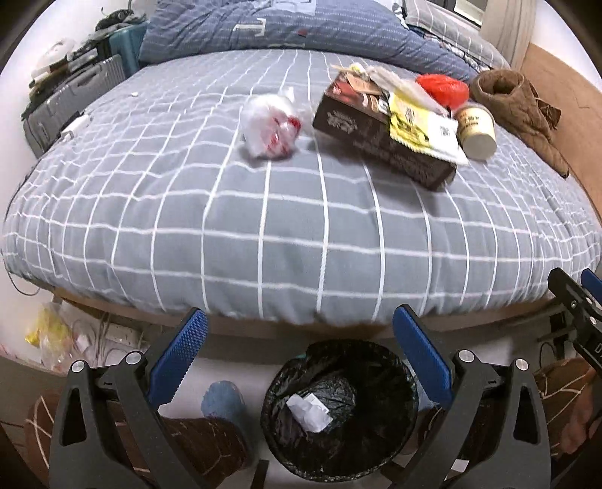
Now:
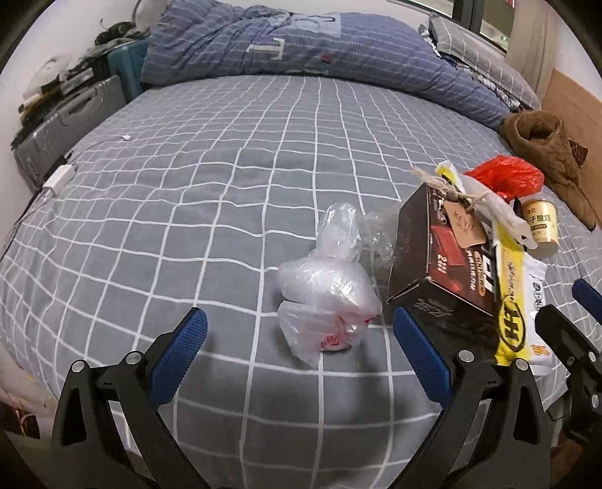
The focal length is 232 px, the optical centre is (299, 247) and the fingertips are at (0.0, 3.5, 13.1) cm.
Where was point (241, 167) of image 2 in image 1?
[226, 96]
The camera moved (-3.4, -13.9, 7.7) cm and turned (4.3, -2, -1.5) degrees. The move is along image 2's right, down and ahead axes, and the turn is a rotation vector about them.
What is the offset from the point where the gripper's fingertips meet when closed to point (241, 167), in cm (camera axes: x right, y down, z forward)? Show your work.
In image 1: (226, 96)
Lens distortion: too large to triangulate
Estimated depth ≈ 26.4 cm
Right of the camera ≈ -7.1 cm
Down from the camera ≈ -9.7 cm
Offset = (right, down, depth) - fingertips = (-7.1, -9.7, 26.4) - (0.0, 3.5, 13.1) = (-7.1, -13.2, 13.3) cm
Between the fingers? no
